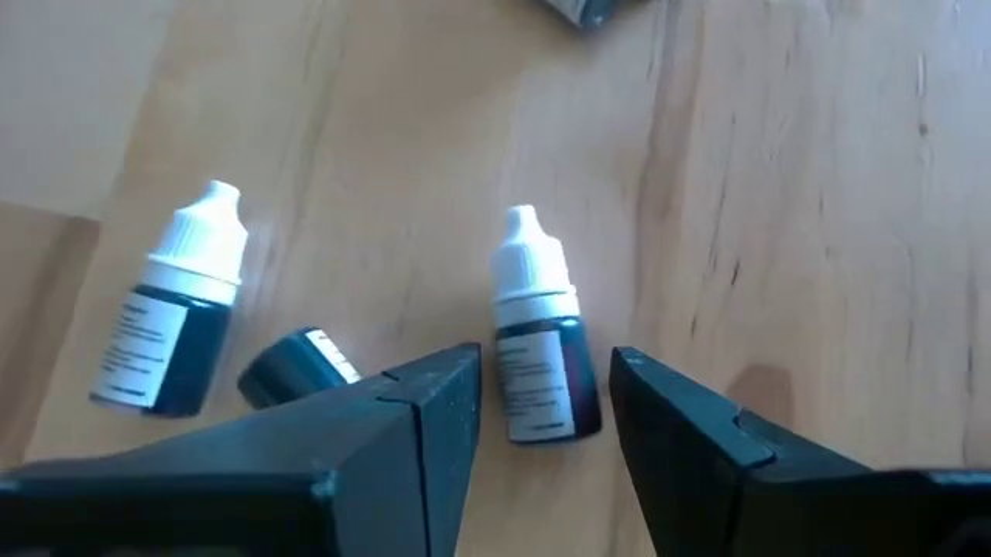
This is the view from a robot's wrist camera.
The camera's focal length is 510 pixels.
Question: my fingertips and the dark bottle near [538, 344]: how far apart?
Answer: 1.4 cm from the fingertips.

